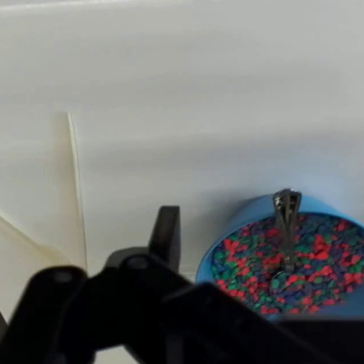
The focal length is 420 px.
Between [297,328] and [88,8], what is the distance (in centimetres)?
29.1

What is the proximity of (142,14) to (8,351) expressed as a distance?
0.28m

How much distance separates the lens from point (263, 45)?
32.2 cm

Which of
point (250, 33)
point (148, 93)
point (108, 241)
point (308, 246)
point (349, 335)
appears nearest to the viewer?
point (349, 335)

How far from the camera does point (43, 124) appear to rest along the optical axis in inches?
14.59

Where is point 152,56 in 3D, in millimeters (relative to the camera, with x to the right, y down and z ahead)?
(-23, -98, 332)

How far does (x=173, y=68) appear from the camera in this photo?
0.34 meters

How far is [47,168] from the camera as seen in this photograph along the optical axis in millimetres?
397

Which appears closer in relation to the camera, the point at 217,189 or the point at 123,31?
the point at 123,31

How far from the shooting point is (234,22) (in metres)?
0.31

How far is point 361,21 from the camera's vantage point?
307 mm

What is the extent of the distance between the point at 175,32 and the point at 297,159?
15.5 centimetres

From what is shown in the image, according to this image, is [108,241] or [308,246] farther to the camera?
[108,241]

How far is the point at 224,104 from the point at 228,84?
0.02 m

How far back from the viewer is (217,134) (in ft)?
1.20

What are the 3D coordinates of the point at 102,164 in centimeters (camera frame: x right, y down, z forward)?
(-7.2, -1.6, 39.1)

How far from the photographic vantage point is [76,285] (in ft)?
0.35
